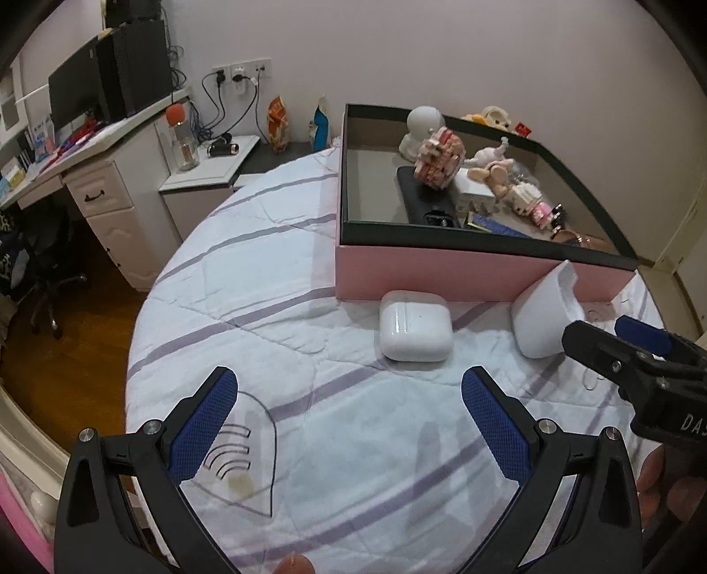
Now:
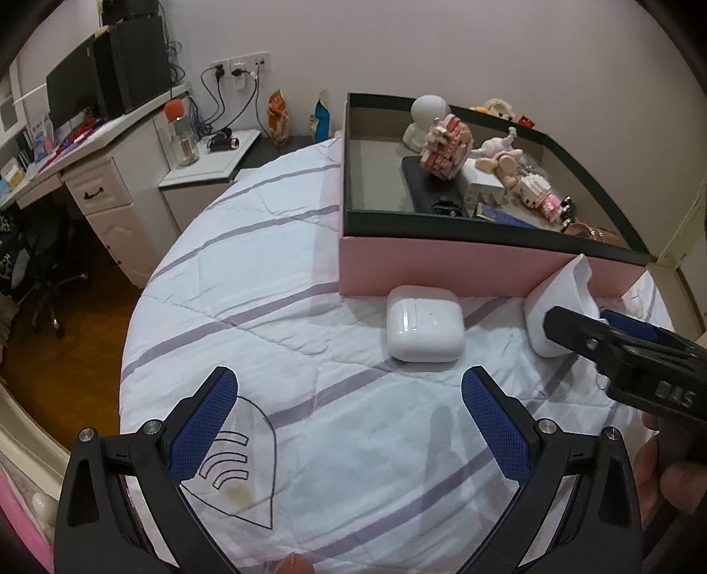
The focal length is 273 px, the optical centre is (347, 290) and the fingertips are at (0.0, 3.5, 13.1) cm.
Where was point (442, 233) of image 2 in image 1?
[433, 242]
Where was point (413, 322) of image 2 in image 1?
[404, 325]
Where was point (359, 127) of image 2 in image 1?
[356, 137]
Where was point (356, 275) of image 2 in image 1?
[352, 280]
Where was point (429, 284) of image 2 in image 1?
[419, 289]
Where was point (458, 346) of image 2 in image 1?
[446, 347]
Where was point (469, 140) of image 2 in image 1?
[461, 151]
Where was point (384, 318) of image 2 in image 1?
[377, 321]
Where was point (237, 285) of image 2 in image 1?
[241, 289]
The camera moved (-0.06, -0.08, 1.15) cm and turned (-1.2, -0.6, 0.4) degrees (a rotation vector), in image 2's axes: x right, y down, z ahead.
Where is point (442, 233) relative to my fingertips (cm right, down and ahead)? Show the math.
In image 1: (433, 242)
Lens distortion: small
With the camera's turn undone = (433, 242) rotated by (1.2, 0.6, -0.4) degrees = (436, 235)
Disparity in x = 436 − 442 = -6 px, too small to triangulate
Depth ≈ 12.2 cm
Right of the camera ≈ 4.6 cm
Down from the camera ≈ -2.7 cm
From the fingertips = (right, down, depth) − fingertips = (4.6, -2.7, 12.2) − (0.0, 3.5, 13.1) = (4.6, -6.2, -0.9) cm
Would closing now pinch that exact spot? no
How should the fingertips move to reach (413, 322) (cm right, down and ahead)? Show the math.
In image 1: (404, 325)
Lens distortion: small
With the camera's turn undone = (404, 325) rotated by (1.2, 0.6, -0.4) degrees = (407, 319)
Disparity in x = 407 − 413 = -6 px, too small to triangulate
Depth ≈ 13.2 cm
Right of the camera = (x − centre x) × depth / focal length = (413 − 347) × 13.2 / 273 = 3.2 cm
Down from the camera = (y − centre y) × depth / focal length = (322 − 290) × 13.2 / 273 = 1.5 cm
From the fingertips = (right, down, depth) − fingertips = (3.2, 1.5, 13.2) − (0.0, 3.5, 13.1) = (3.2, -2.0, 0.1) cm
Would closing now pinch that exact spot? maybe
